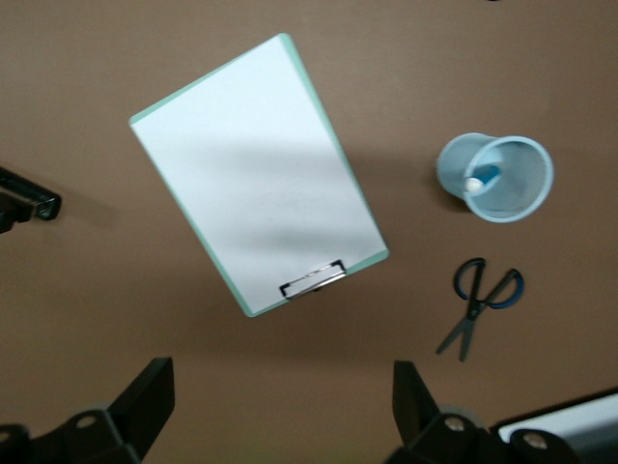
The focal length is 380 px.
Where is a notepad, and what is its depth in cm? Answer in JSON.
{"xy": [243, 147], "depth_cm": 46.9}
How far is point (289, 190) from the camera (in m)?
0.484
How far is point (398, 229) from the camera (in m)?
0.501
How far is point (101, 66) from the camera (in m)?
0.445
